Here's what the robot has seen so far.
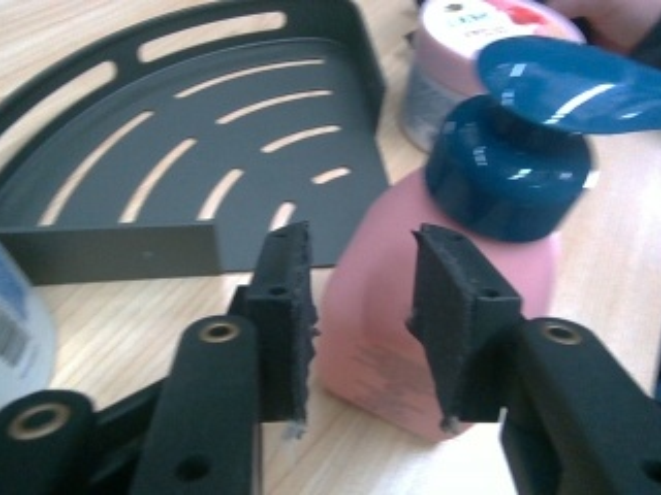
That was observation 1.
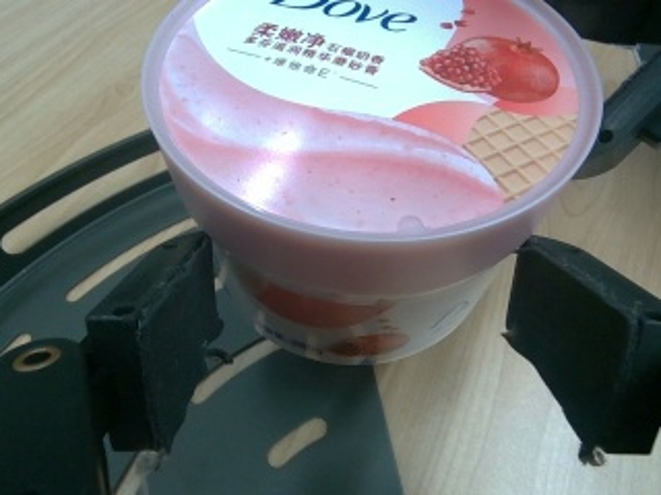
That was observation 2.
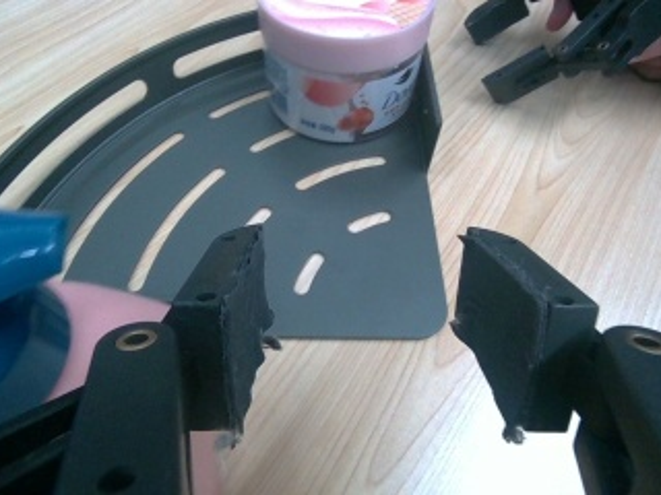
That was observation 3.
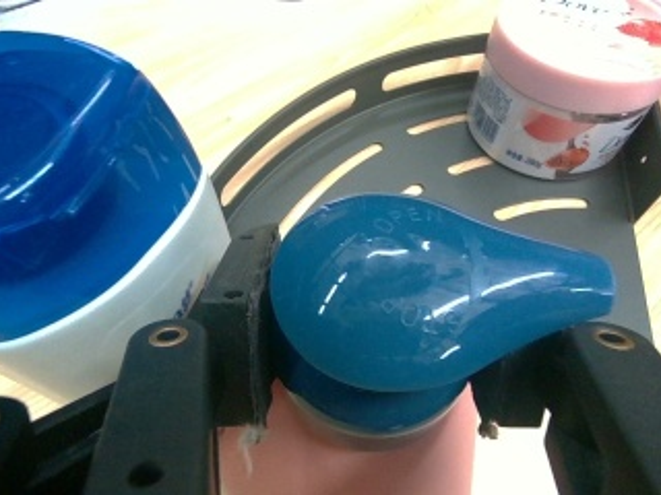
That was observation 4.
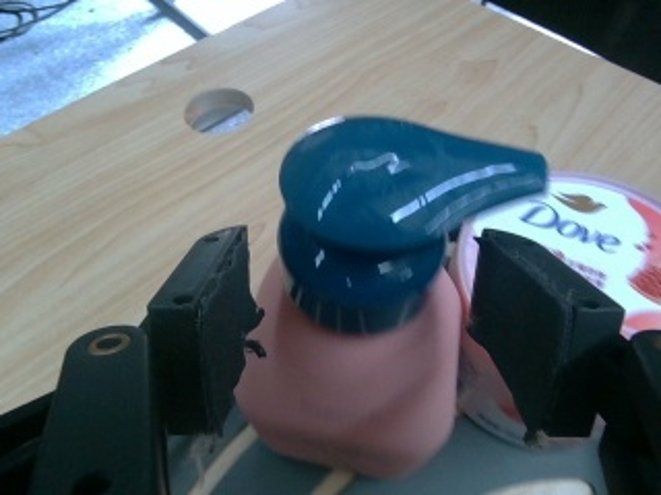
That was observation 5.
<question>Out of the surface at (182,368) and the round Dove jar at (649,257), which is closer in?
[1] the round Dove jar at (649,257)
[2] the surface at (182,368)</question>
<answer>[2]</answer>
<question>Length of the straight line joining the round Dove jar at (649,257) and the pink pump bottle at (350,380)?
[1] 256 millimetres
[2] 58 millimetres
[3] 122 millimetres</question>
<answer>[3]</answer>
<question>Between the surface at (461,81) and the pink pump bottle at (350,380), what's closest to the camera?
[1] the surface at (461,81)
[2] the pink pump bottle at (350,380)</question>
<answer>[2]</answer>
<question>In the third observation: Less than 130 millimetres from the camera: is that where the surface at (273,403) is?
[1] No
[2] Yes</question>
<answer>[1]</answer>
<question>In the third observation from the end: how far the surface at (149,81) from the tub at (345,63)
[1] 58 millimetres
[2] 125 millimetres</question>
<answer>[2]</answer>
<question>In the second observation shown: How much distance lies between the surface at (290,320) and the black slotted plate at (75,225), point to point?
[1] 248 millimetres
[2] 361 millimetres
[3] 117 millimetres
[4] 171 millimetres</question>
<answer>[4]</answer>
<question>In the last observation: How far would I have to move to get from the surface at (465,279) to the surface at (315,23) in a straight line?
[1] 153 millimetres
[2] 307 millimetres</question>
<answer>[2]</answer>
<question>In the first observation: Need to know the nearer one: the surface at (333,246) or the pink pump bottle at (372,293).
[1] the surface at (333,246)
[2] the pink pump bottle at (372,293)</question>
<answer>[2]</answer>
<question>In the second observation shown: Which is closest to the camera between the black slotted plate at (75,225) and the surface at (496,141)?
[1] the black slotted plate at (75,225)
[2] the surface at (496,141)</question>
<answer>[2]</answer>
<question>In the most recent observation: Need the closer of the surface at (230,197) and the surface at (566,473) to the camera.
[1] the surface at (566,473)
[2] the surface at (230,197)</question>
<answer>[1]</answer>
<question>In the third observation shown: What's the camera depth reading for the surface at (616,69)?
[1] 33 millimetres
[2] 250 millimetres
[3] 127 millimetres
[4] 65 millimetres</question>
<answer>[2]</answer>
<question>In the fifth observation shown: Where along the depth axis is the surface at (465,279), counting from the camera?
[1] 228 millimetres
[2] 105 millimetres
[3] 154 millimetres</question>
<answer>[3]</answer>
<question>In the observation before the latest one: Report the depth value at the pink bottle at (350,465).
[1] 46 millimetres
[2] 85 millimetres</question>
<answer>[2]</answer>
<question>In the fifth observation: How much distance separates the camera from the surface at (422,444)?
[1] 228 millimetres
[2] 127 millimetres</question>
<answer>[2]</answer>
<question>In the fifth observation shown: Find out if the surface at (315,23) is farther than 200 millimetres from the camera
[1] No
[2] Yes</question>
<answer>[2]</answer>
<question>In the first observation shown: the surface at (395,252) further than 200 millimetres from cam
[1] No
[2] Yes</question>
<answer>[1]</answer>
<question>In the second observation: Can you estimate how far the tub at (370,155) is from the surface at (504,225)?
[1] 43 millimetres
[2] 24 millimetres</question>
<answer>[2]</answer>
